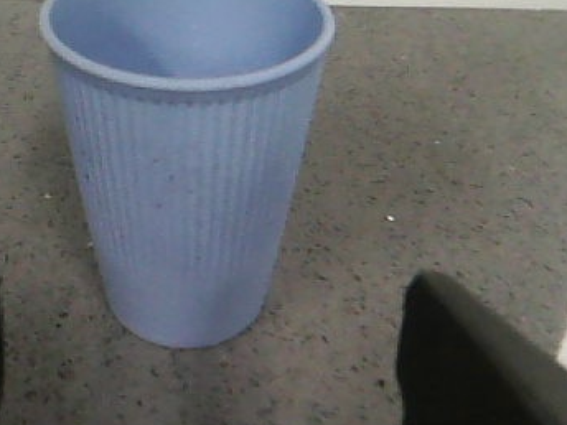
The Euclidean distance from the gripper fingertips to the light-blue ribbed cup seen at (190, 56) is 14.5 centimetres.
